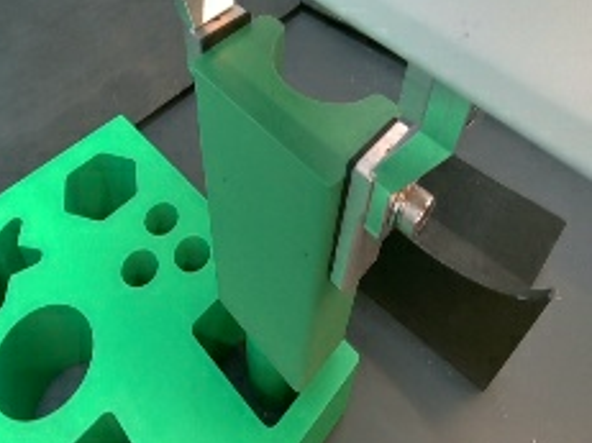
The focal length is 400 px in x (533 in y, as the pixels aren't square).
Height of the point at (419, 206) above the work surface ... 16.2 centimeters
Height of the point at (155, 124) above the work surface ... 0.0 centimeters
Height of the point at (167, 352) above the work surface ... 4.9 centimeters
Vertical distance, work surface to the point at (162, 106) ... 0.0 centimeters
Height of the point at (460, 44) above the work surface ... 19.9 centimeters
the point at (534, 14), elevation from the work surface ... 20.5 centimeters
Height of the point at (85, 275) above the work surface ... 4.9 centimeters
